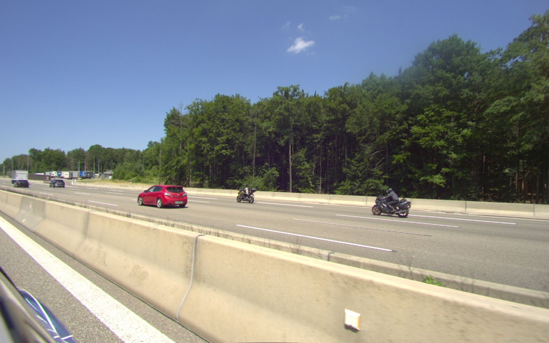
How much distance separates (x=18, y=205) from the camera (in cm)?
1014

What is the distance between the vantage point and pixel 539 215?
1715 centimetres

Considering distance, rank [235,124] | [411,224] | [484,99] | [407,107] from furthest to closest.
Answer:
[235,124]
[407,107]
[484,99]
[411,224]

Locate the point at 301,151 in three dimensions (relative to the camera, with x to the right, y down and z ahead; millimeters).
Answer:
(7202, -4263, 66392)

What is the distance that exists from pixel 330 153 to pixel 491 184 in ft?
114

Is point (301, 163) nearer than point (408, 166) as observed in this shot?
No

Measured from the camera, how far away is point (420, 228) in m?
11.8

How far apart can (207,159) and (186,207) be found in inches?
2440

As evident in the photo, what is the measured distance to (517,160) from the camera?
1572 inches

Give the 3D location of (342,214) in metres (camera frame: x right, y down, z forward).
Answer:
(4.46, 2.65, 17.72)

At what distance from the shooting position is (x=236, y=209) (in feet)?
64.9

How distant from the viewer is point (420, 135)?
41.4 meters

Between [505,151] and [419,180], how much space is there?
1223 centimetres

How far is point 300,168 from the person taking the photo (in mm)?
63417

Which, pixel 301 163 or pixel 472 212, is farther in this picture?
pixel 301 163

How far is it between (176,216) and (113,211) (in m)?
4.77

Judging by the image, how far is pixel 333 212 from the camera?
18731 millimetres

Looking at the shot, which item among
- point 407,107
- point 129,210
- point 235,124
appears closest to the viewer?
point 129,210

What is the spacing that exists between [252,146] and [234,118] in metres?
8.90

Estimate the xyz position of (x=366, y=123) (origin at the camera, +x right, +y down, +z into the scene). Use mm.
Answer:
(16348, -7840, 48625)

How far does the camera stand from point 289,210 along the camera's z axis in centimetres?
1944

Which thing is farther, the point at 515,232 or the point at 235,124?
the point at 235,124

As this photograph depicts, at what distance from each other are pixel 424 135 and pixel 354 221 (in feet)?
109
